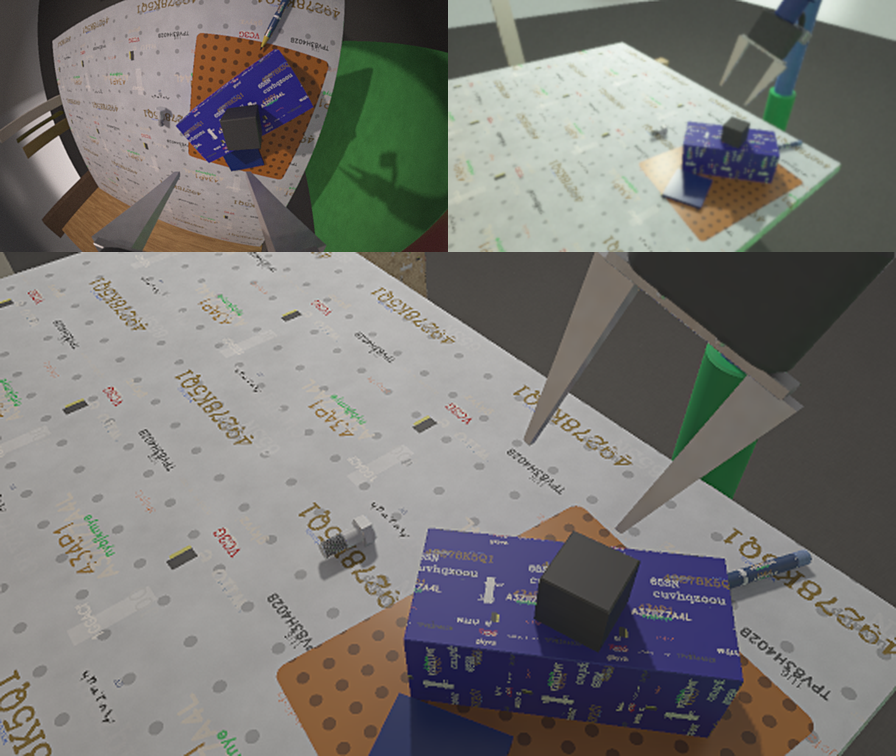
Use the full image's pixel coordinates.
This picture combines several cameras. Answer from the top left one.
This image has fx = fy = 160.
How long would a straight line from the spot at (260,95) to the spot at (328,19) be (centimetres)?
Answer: 21
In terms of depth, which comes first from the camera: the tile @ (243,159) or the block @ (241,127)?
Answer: block
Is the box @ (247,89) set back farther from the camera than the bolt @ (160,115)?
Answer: No.
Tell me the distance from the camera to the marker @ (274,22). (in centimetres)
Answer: 23
